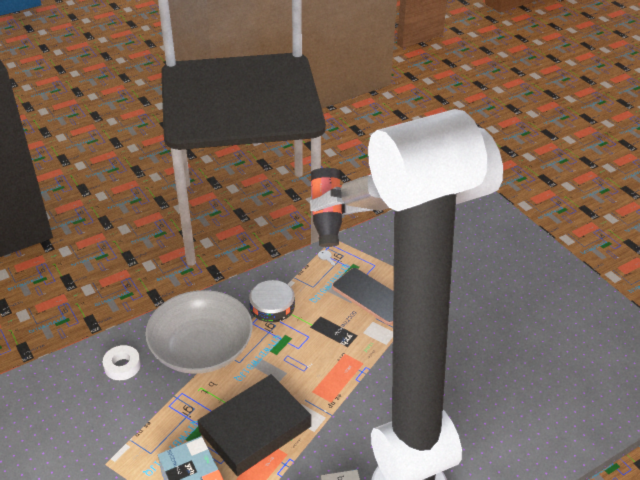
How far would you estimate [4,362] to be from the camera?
2295 mm

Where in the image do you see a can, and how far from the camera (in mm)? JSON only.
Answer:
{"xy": [272, 301], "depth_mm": 1585}

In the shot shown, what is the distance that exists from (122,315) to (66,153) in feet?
2.72

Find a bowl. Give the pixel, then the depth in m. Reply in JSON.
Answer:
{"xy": [199, 331], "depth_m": 1.570}

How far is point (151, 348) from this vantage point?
4.863ft

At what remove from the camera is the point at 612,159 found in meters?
2.98

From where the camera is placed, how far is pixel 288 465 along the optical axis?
1.37 meters

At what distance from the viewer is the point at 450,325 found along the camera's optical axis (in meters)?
1.59

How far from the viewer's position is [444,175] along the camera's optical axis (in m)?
0.91

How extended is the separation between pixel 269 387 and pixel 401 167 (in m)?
0.65

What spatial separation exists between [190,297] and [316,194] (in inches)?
16.57

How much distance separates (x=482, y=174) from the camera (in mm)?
934

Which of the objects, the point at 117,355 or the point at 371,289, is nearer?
the point at 117,355

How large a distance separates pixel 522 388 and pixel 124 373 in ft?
2.27

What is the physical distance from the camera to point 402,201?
3.015 feet

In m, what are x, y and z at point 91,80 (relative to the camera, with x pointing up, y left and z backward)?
(0.622, 0.891, -3.333)

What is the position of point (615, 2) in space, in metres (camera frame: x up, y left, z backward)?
(1.068, -1.329, -3.845)

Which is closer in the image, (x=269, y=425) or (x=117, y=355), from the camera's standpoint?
(x=269, y=425)

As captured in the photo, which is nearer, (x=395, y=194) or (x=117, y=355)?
(x=395, y=194)
